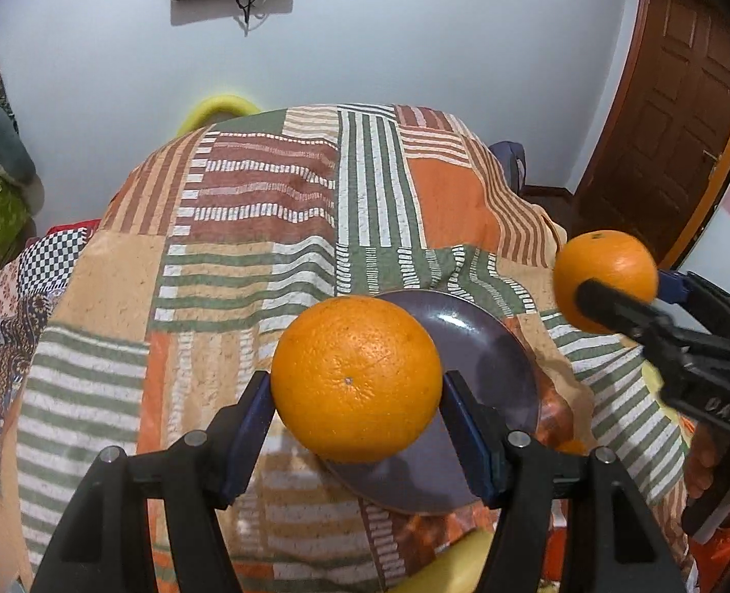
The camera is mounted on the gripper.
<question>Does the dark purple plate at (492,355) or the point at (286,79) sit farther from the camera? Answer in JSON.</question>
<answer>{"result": "point at (286,79)"}</answer>
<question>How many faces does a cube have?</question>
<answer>A cube has six faces.</answer>
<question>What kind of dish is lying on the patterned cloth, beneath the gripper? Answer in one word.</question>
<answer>Plate</answer>
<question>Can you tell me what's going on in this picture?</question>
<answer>A black gripper holds an orange above a dark plate on a patchwork-patterned cloth, while a second gripper on the right holds another orange.</answer>
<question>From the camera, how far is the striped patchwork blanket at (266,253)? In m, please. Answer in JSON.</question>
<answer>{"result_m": 0.306}</answer>
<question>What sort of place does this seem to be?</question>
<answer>It looks like a room indoors, with pale walls and a brown wooden door.</answer>
